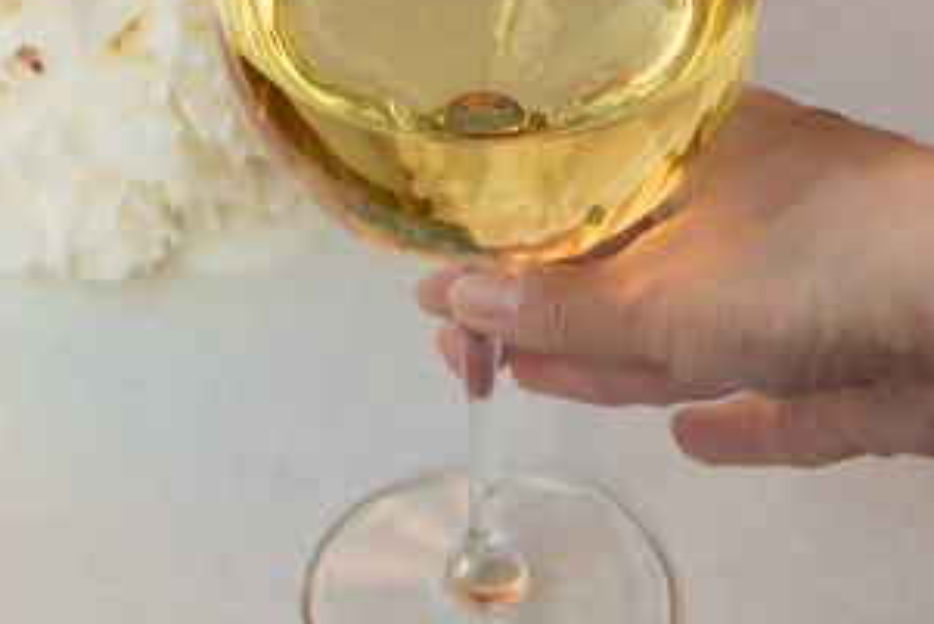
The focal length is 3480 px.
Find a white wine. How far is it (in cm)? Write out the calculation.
Pixel: (491, 23)
Edge pixels: (224, 10), (746, 41)
Size in pixels = √((746 − 224)² + (41 − 10)²) = 523 px
Actual size ≈ 9.6 cm
Depth = focal length × actual size / size in pixels = 3480 × 9.6 / 523 = 63.9 cm
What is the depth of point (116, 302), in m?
0.772
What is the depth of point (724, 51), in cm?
63.1
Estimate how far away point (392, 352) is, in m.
0.763
